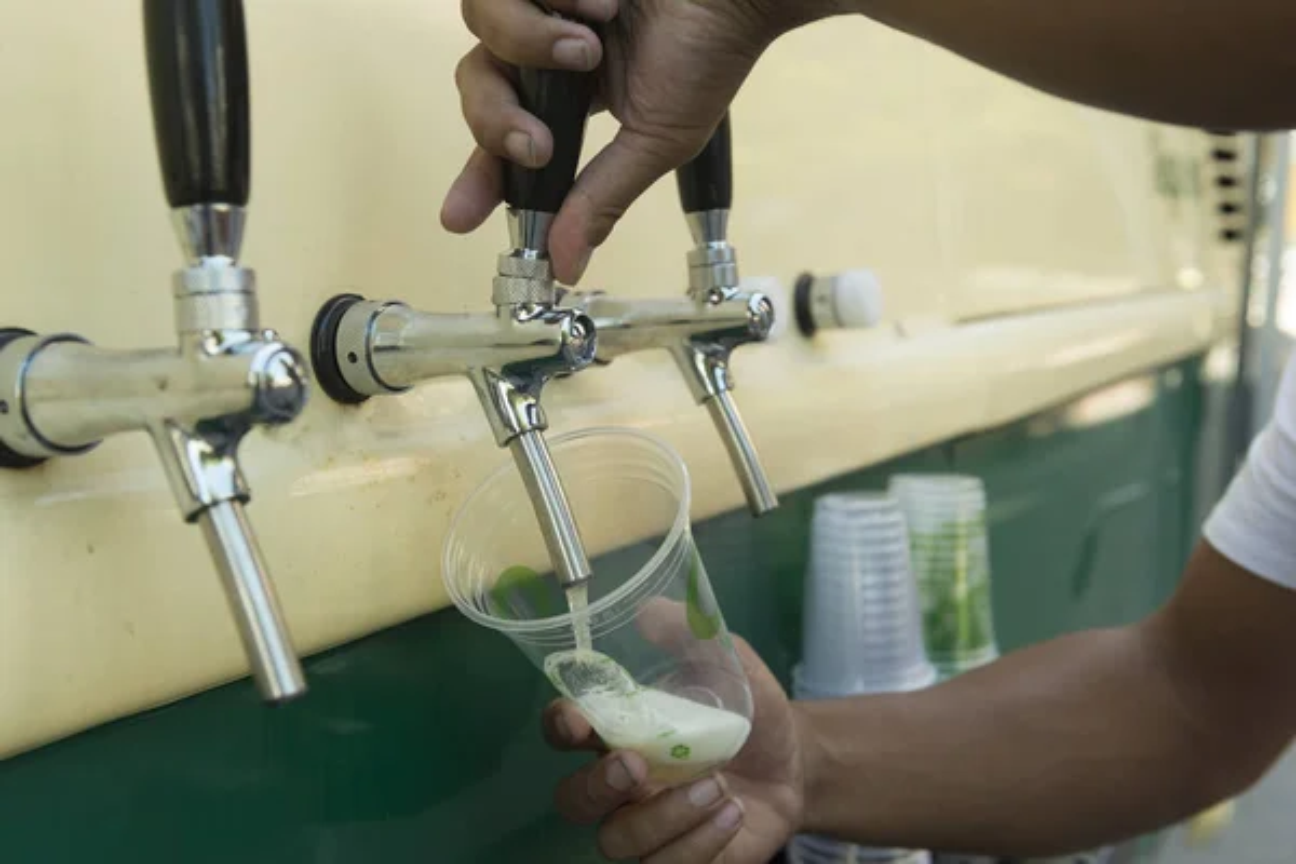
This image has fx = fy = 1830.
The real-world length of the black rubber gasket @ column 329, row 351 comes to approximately 47 mm.
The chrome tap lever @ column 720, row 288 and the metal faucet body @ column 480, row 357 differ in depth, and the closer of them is the metal faucet body.
